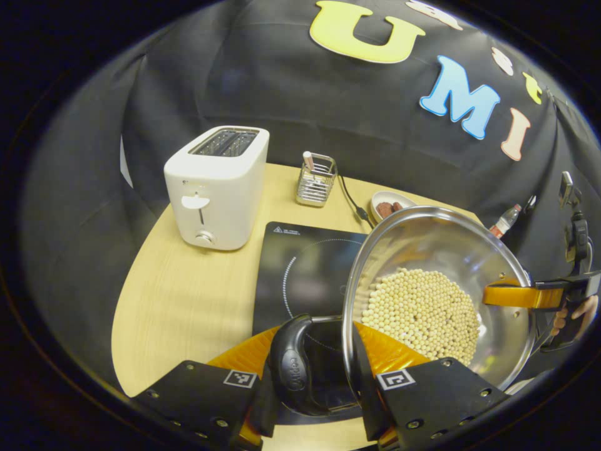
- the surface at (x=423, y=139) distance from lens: 42.7 cm.
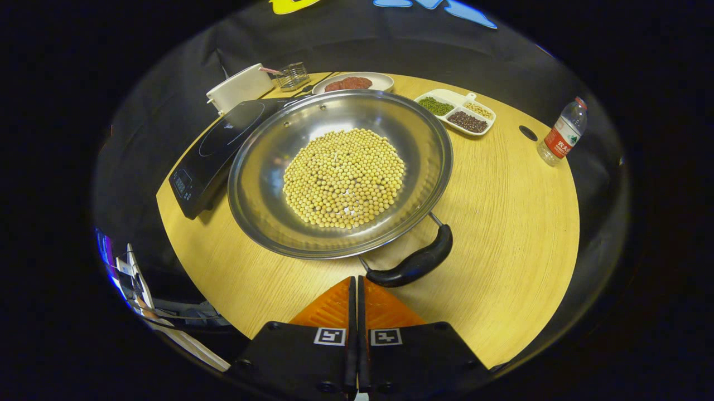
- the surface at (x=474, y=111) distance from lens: 27.0 cm.
